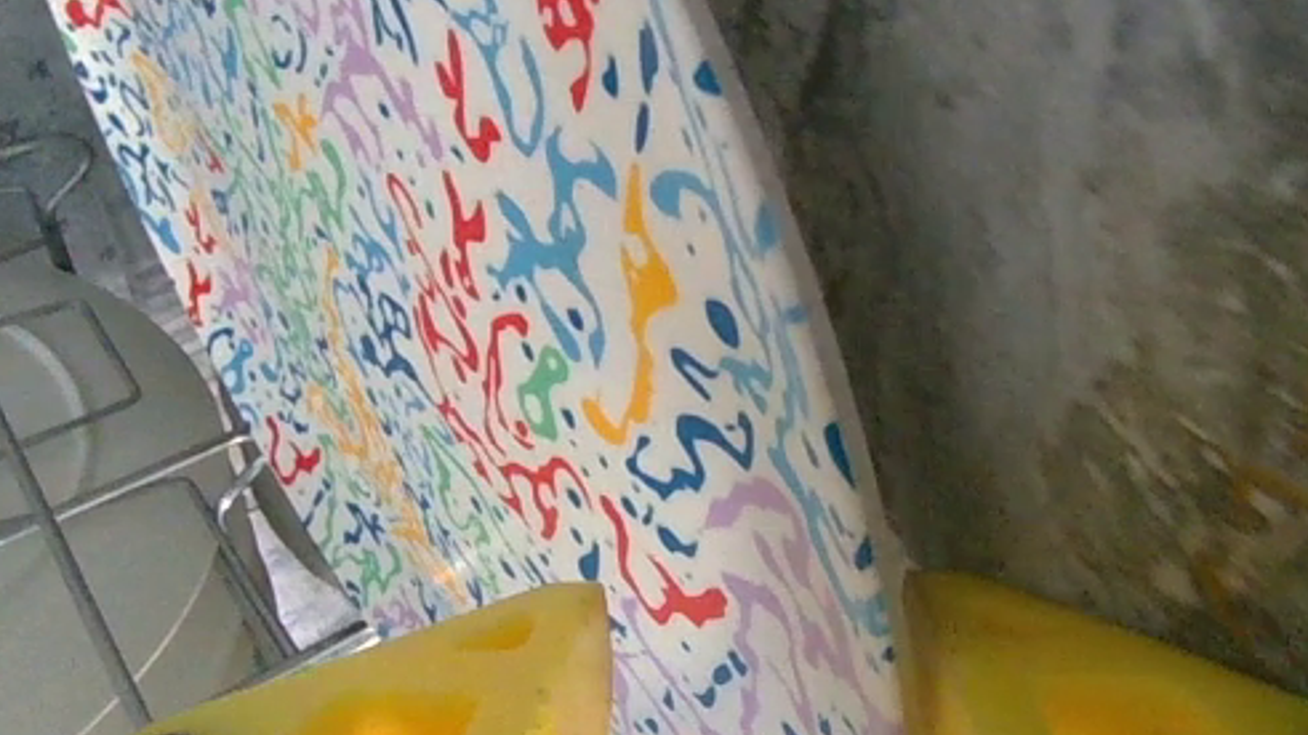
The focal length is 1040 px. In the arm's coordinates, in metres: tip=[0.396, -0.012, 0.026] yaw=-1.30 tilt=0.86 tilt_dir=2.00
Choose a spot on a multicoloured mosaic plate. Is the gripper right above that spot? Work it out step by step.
Multicoloured mosaic plate: pixel (403, 70)
Spot straight below the gripper: (807, 589)
Gap right in the picture: about -0.069 m
Gap up in the picture: about 0.031 m
Picture right, in the arm's axes = (cos(yaw), sin(yaw)) = (cos(-1.30), sin(-1.30)) = (0.267, -0.964)
Picture up, in the arm's axes = (-sin(yaw), cos(yaw)) = (0.964, 0.267)
Move = gap right * picture right + gap up * picture up = -0.069 * (0.267, -0.964) + 0.031 * (0.964, 0.267) = (0.011, 0.075) m
New position = tip + move = (0.396, -0.012) + (0.011, 0.075) = (0.407, 0.063) m
Length of the move = sqrt(0.011^2 + 0.075^2) = 0.076 m
Lined up (within 0.02 m)? 0.076 >= 0.02, so no
